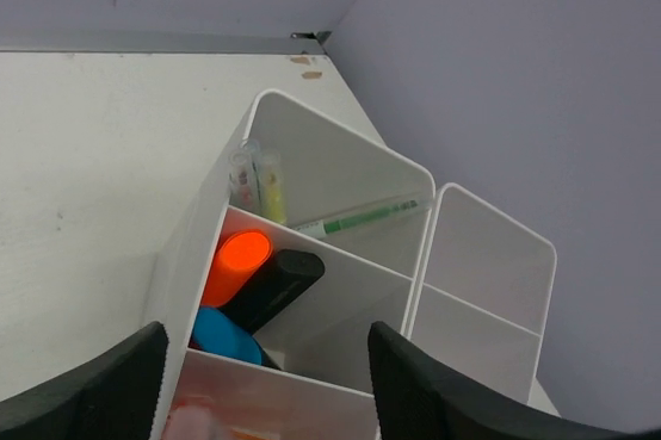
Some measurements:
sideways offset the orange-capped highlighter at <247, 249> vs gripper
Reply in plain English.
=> That's 0.007 meters left.
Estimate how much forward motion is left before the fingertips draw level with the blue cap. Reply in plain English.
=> About 0.023 meters.
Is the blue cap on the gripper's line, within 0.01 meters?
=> no
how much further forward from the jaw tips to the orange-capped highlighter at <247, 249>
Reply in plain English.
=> About 0.045 meters, forward only.
